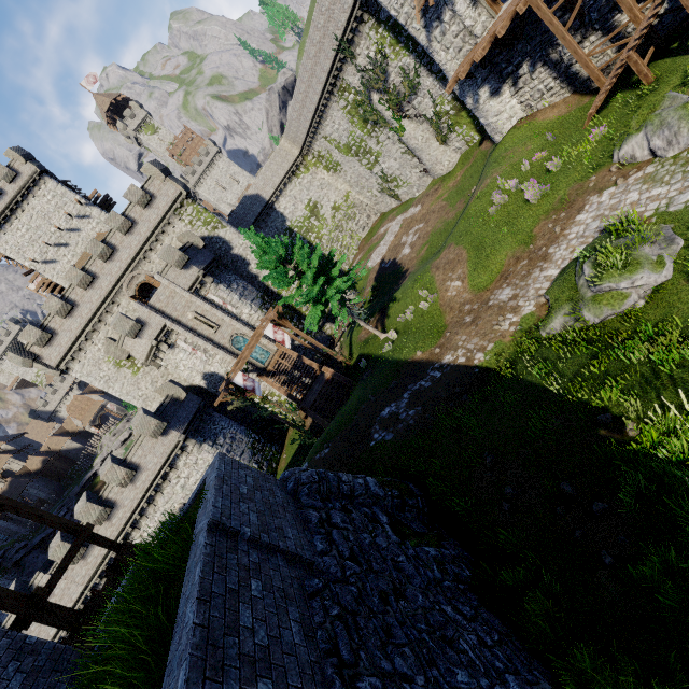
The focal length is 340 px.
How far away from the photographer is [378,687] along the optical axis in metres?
4.09

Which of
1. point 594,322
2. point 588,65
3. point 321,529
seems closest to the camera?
point 321,529

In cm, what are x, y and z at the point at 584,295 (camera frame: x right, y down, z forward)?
(774, -158, 1112)

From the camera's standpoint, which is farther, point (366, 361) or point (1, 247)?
point (1, 247)

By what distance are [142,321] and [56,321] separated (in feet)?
27.1

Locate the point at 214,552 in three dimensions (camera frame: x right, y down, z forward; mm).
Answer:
(-1884, 3026, 5004)

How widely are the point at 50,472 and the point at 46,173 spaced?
50.0 metres

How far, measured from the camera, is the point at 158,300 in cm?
2981

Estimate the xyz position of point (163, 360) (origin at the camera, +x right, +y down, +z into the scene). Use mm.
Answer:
(-16488, 1419, 31312)

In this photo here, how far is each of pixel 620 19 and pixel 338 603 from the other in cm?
2494

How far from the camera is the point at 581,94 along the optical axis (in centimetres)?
1895

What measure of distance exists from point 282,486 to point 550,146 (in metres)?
22.1

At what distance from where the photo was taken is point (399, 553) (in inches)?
299

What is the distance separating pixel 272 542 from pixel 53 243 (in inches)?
1899

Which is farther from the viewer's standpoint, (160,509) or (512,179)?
(160,509)

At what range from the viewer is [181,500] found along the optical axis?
27125mm

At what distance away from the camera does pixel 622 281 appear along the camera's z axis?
9695mm

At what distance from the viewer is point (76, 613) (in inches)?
523

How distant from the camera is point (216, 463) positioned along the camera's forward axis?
317 inches

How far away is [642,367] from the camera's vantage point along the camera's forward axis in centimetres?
847

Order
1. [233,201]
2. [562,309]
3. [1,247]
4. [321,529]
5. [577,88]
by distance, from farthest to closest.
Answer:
[233,201] > [1,247] > [577,88] > [562,309] > [321,529]

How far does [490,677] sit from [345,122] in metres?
41.7

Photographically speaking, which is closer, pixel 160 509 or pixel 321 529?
pixel 321 529
